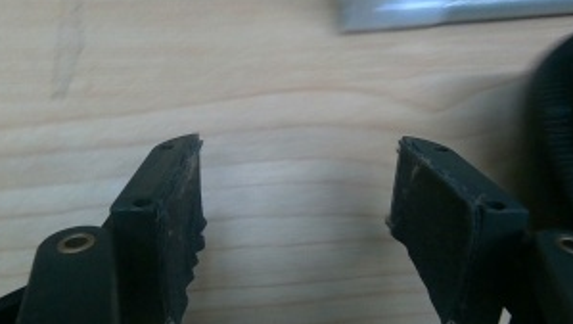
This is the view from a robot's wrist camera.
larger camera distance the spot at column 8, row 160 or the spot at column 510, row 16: the spot at column 510, row 16
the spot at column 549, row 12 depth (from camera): 17 centimetres
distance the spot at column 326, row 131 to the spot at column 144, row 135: 6 centimetres
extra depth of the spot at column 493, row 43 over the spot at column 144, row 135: 3 centimetres
